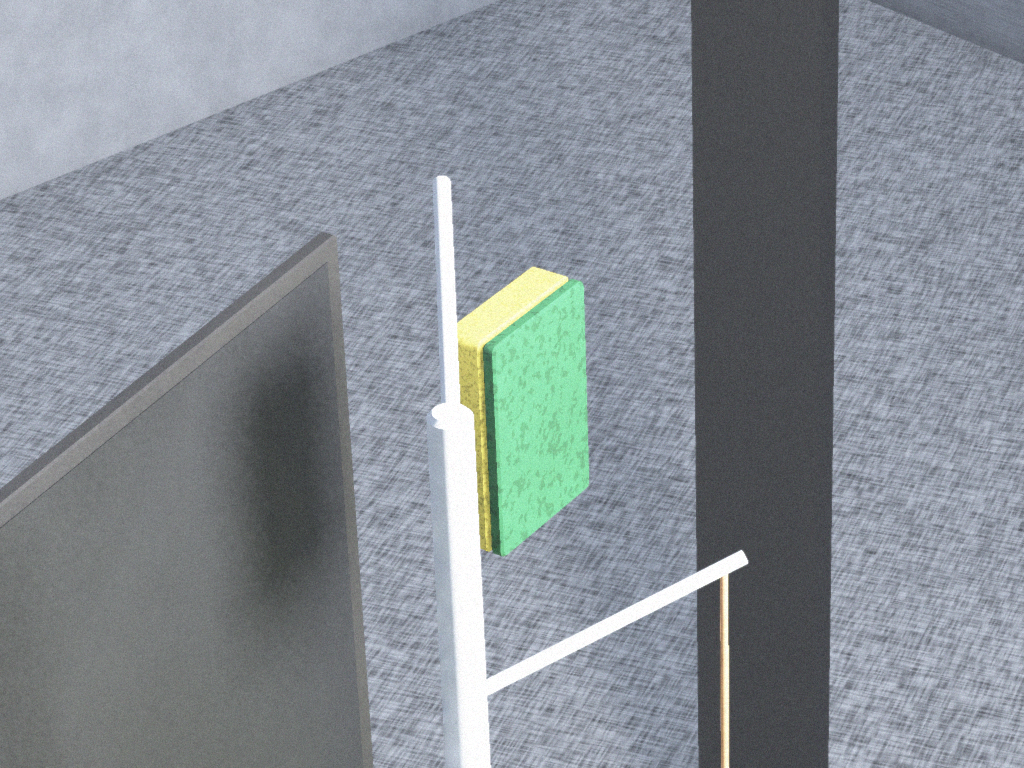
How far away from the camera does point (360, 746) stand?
5.309ft

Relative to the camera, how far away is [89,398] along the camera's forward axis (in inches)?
156.99

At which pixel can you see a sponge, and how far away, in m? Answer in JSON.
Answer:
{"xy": [526, 404], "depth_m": 1.369}

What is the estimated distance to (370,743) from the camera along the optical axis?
1627 mm

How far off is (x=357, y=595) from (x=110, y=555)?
0.697 ft

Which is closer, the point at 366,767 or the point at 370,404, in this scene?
the point at 366,767

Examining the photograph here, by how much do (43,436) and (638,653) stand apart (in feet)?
2.594

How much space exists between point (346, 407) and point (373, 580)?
213.0cm

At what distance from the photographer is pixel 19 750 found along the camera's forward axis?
4.483 ft

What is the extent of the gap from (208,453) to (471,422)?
0.281m

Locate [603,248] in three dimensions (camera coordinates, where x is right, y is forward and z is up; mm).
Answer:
(111, 4247, 164)

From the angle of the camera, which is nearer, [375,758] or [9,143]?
[375,758]

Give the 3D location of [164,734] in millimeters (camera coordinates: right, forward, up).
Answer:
(-145, 1460, -146)

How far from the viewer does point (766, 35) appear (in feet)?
8.649

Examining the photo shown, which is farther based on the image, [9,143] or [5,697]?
[9,143]

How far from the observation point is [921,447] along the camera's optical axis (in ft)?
12.587

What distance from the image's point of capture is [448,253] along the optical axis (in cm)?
129.7

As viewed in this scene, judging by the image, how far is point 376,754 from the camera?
3395 mm
